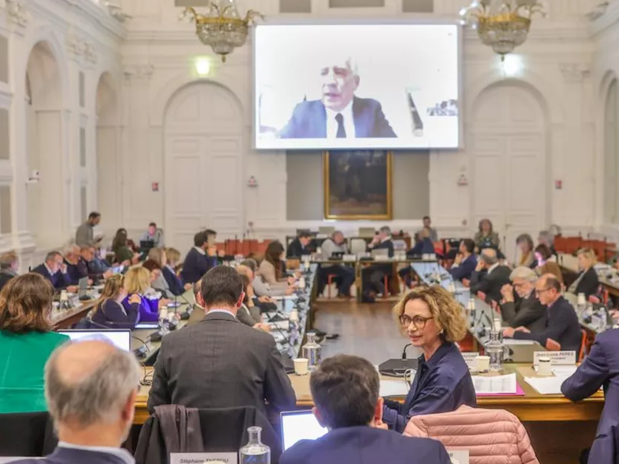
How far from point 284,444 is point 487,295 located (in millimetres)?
6873

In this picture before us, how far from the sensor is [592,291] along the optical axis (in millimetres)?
9633

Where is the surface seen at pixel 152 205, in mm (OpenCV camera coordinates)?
(-3337, -568, 18867)

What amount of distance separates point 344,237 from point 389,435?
14054mm

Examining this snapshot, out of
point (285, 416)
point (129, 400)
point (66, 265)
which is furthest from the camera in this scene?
point (66, 265)

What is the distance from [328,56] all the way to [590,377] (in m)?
14.2

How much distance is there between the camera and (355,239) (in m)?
15.4

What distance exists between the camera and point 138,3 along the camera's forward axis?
18.5 metres

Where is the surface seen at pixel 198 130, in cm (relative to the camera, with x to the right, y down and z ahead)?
(-237, -217, 1884)

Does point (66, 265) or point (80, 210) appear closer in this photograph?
point (66, 265)

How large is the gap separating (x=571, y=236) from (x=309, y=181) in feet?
18.4

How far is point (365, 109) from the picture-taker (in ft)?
58.8

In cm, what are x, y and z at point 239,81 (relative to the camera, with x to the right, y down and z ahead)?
(-147, -316, 1847)

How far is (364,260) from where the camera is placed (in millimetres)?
14576

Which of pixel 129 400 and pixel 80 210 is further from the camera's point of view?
pixel 80 210

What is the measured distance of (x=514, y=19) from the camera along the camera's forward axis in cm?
1258

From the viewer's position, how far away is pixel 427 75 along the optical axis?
58.5 feet

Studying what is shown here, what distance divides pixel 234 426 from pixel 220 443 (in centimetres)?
10

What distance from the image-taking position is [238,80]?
1847 centimetres

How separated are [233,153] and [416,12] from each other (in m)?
4.88

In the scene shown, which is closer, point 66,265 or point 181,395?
point 181,395

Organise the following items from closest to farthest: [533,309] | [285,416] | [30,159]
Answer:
[285,416] → [533,309] → [30,159]

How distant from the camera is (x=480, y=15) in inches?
503
